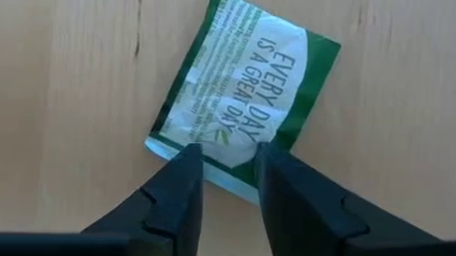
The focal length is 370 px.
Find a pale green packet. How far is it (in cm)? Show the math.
Location: (258, 60)
Edges: (205, 175), (278, 17)
Apparent size = √((278 − 205)² + (175 − 17)²) = 174 px
Real size ≈ 4.5 cm
Distance from the camera = focal length × real size ÷ apparent size = 370 × 4.5 ÷ 174 = 9.6 cm
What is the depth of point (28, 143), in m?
0.10
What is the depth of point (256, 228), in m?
0.10
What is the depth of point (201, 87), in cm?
9.7
